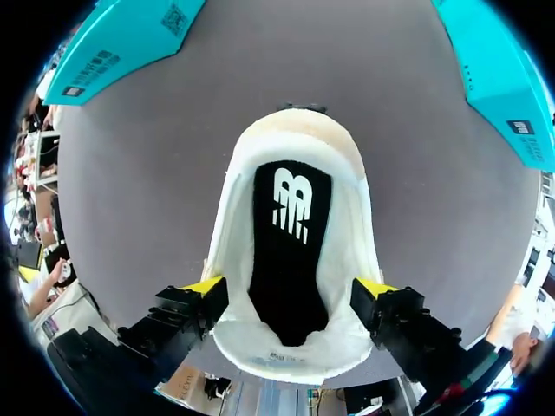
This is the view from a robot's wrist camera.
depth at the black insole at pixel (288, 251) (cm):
14.7
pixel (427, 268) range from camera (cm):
19.5
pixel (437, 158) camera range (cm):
15.9
